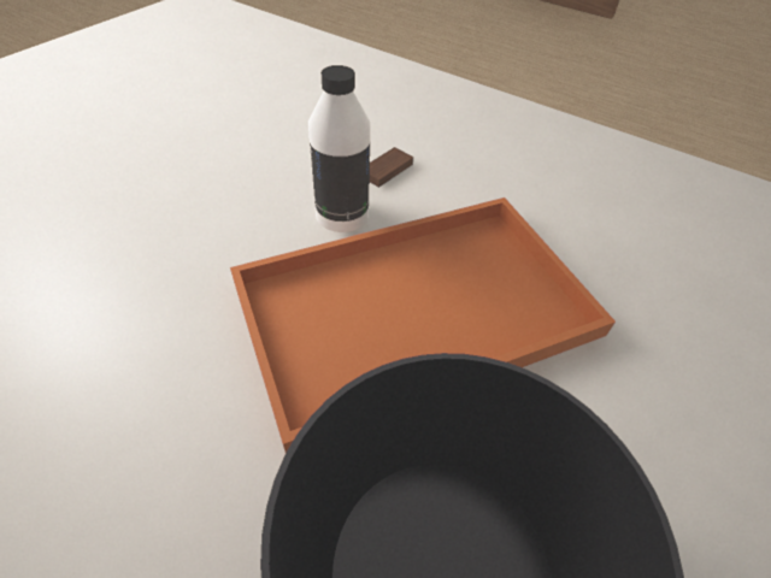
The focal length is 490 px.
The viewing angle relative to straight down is 41°.
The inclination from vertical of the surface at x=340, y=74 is 89°.
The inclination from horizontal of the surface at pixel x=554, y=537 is 66°.
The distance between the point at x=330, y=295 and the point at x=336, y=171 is 5 inches.
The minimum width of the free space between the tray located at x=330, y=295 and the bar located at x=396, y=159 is 4 inches.
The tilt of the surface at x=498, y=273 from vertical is 90°.
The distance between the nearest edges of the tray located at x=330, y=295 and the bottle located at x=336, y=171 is 1 inch.
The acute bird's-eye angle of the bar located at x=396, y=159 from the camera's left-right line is 49°.
